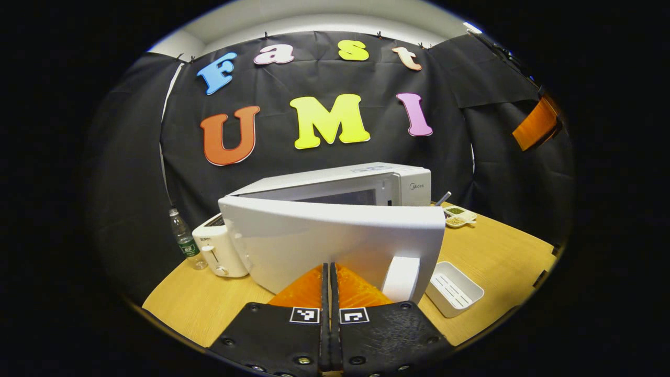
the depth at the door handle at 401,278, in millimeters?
94 millimeters
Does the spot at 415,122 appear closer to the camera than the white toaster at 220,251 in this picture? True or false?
false
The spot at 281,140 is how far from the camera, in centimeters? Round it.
69 centimeters
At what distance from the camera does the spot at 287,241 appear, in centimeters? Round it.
17 centimeters
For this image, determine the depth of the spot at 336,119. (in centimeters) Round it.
73 centimeters
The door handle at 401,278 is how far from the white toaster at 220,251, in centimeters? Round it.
39 centimeters
